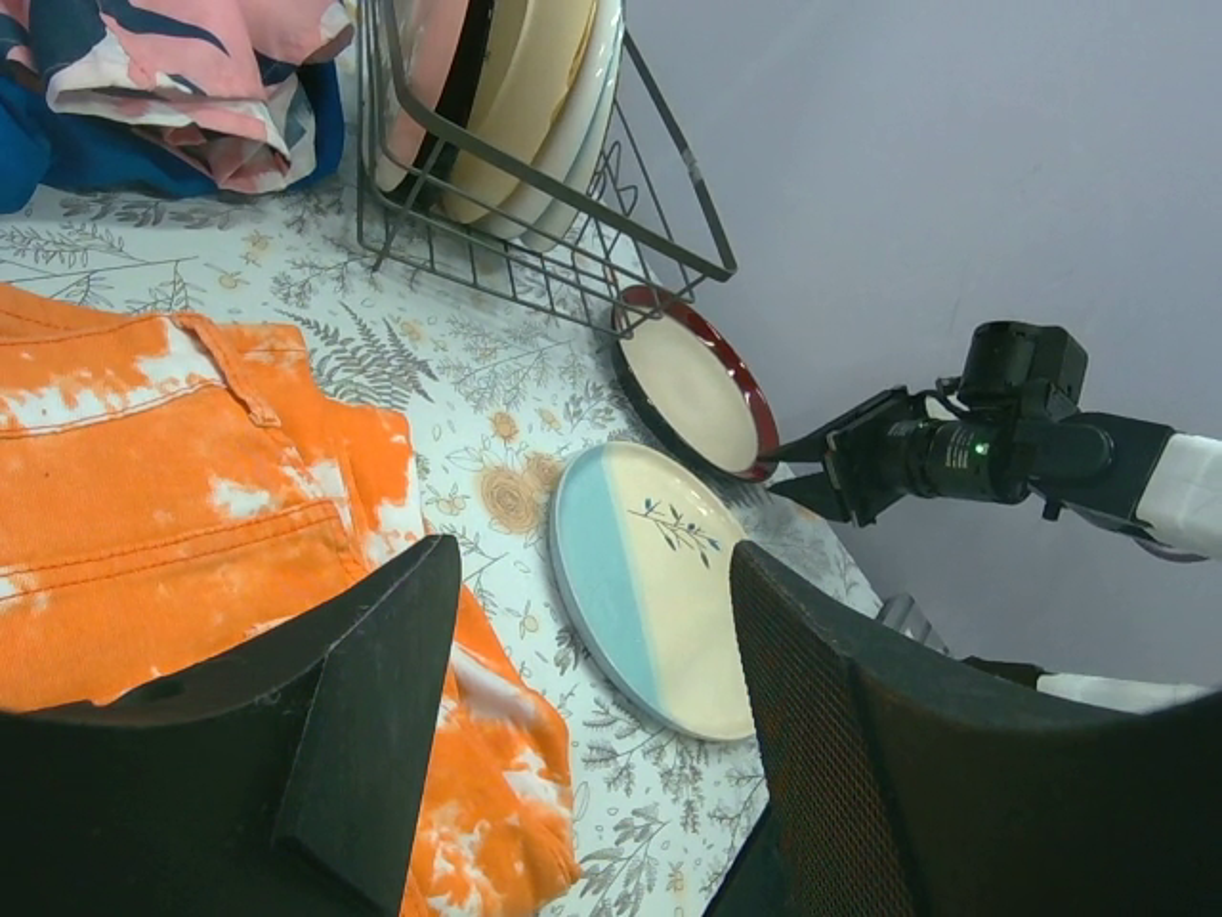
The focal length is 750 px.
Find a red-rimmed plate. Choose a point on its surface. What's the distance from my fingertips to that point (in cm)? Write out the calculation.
Where the fingertips would meet: at (589, 556), depth ≈ 14.9 cm
Red-rimmed plate: at (684, 381), depth ≈ 66.1 cm
Forward = object depth - fingertip depth = 66.1 - 14.9 = 51.2 cm
Right of the fingertips ≈ 7.9 cm
Down from the fingertips ≈ -9.2 cm
Straight-line distance = √(forward² + right² + down²) = √(51.2² + 7.9² + (-9.2)²) = 52.6 cm
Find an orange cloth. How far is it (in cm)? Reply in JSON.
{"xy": [193, 497], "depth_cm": 26.7}
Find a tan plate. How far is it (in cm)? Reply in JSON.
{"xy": [537, 42], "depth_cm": 42.8}
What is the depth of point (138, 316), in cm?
29.1
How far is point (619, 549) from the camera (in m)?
0.47
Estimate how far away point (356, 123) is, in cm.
54.0
